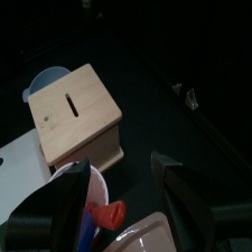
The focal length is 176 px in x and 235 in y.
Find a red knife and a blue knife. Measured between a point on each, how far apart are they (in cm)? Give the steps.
Red knife: at (106, 214), depth ≈ 20.6 cm
Blue knife: at (86, 227), depth ≈ 21.0 cm
Offset across the image ≈ 2.8 cm
Depth offset = 21.0 - 20.6 = 0.4 cm
Straight-line distance = sqrt(offset across the image^2 + depth offset^2) = sqrt(2.8^2 + 0.4^2) = 2.8 cm
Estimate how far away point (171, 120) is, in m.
0.454
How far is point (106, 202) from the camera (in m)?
0.249
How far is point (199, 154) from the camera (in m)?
0.403
